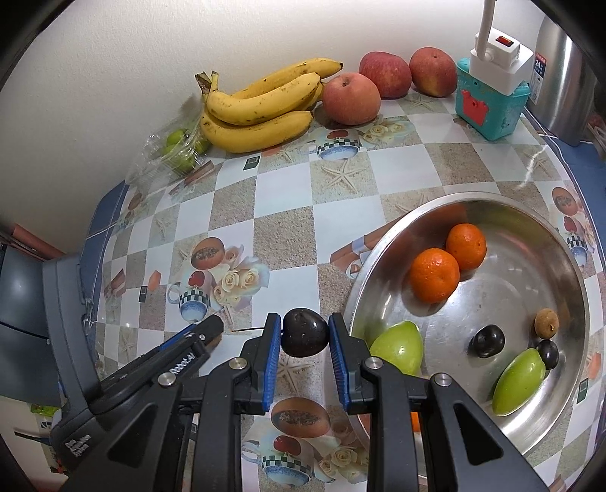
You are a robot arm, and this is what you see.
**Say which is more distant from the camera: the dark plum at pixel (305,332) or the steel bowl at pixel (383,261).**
steel bowl

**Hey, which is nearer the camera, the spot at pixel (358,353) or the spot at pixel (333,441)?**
spot at pixel (358,353)

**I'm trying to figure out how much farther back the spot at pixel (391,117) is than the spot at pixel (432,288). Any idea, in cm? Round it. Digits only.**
10

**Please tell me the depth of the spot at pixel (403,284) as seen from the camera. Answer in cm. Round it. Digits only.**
17

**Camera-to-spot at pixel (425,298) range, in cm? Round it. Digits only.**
15

